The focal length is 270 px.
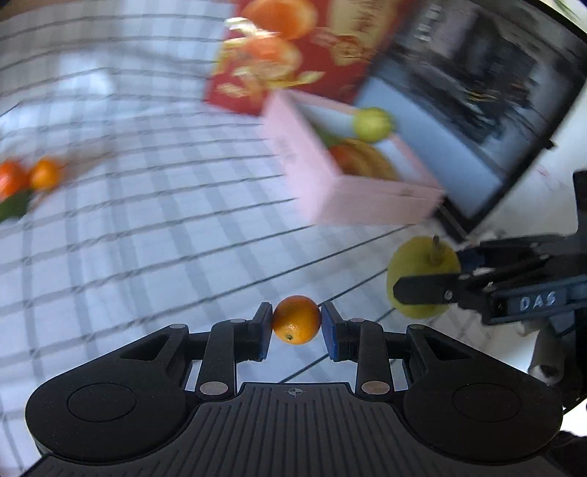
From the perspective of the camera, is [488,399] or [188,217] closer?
[488,399]

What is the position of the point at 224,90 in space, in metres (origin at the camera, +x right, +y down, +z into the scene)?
(-0.103, -0.225, 0.354)

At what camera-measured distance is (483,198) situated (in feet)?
1.080

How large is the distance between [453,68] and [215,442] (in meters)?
0.526

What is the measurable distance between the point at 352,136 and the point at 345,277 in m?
0.287

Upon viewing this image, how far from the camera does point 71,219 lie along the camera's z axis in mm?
180

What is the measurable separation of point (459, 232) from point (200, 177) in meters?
0.370

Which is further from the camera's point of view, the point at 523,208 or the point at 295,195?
the point at 523,208

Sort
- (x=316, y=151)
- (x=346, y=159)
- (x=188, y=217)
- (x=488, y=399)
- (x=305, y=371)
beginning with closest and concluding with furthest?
(x=488, y=399), (x=305, y=371), (x=188, y=217), (x=316, y=151), (x=346, y=159)

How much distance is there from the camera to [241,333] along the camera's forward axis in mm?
98

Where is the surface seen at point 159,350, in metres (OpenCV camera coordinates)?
(-0.043, 0.035, 0.076)

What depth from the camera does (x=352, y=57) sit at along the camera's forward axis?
34.9 cm

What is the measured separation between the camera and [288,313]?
12.7 centimetres

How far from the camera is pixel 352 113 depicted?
40.4 cm

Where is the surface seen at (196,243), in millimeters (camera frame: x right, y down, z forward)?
(-81, 1, 219)

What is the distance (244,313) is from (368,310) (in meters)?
0.115

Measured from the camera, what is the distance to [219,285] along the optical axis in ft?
0.668

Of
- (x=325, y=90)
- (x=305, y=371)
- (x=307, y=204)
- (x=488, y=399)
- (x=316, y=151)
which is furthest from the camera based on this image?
(x=325, y=90)

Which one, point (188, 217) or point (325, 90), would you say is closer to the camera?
point (188, 217)

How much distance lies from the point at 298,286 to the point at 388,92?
39.1 centimetres

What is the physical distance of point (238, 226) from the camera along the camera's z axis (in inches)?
9.79

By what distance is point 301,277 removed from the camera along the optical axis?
0.239 metres

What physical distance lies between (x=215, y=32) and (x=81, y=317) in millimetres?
420
